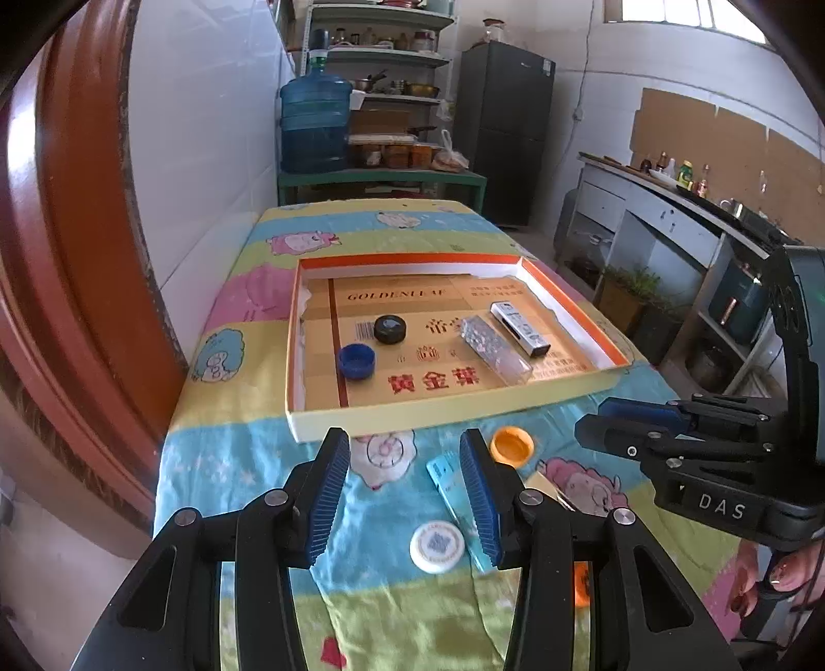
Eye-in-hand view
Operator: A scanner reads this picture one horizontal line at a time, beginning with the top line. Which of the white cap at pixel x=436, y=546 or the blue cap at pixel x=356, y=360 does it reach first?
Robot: the blue cap
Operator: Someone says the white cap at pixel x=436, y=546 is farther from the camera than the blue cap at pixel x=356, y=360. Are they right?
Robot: no
